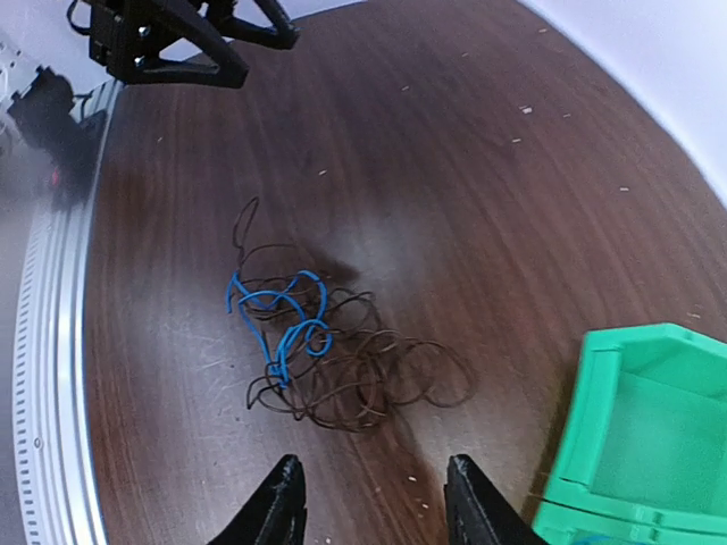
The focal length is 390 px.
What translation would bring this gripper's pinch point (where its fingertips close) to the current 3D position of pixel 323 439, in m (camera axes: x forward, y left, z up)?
(0.164, 0.034, -0.067)

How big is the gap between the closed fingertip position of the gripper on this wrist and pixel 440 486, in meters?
0.18

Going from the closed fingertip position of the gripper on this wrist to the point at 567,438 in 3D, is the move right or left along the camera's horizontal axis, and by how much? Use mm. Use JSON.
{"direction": "right", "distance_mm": 126}

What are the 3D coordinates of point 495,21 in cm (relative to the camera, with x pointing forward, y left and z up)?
(47.4, -19.0, 37.4)

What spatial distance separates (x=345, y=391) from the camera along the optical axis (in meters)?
0.27

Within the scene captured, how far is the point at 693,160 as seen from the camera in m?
0.33

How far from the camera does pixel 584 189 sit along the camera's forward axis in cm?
32.6

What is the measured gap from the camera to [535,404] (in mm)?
249

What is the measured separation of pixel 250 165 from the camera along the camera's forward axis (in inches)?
15.03

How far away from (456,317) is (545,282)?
8.1cm

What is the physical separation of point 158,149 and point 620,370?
542mm

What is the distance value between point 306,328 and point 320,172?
0.16 meters

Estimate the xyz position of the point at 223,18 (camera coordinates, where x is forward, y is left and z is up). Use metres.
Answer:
(0.210, 0.099, 0.171)

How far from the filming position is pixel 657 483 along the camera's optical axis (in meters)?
0.20

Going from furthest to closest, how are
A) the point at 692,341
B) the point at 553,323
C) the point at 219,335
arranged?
1. the point at 219,335
2. the point at 553,323
3. the point at 692,341

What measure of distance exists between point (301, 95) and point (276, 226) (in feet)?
0.62

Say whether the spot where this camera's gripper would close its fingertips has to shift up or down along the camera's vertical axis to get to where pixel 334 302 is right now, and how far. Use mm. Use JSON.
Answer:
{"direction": "up", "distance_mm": 29}

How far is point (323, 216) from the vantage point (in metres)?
0.34

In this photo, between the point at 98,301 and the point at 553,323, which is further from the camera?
the point at 98,301

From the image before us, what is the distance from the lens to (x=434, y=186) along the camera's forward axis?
343 mm

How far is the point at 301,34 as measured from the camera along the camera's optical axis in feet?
1.64

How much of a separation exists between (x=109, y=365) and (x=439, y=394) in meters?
0.29

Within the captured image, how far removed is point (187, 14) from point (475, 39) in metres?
0.43

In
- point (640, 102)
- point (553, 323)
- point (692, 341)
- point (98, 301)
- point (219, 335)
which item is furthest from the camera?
point (640, 102)

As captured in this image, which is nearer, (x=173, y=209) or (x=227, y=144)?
(x=173, y=209)

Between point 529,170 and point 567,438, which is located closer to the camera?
point 567,438

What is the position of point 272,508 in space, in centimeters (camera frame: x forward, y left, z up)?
(6.7, 2.0, -4.9)
